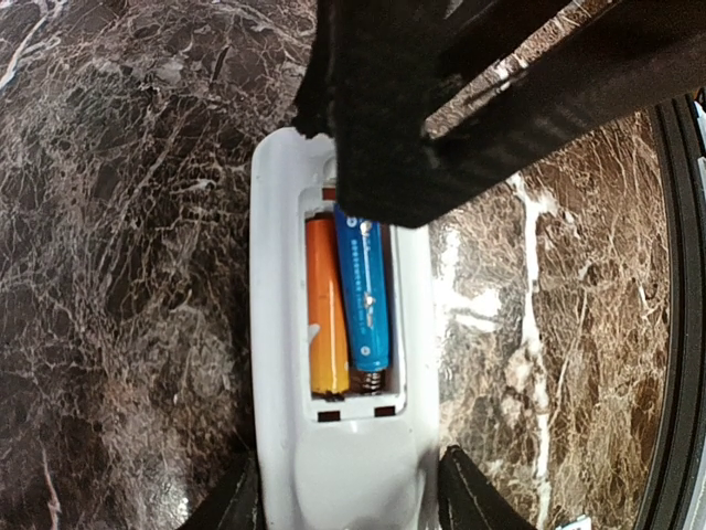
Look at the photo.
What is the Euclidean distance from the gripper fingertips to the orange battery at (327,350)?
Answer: 1.4 inches
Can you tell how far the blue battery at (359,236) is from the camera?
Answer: 3.5 inches
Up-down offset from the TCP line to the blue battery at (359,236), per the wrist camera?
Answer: 2.2 inches up
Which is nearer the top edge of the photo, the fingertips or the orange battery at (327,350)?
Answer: the orange battery at (327,350)
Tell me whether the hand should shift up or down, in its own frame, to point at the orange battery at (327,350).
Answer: up
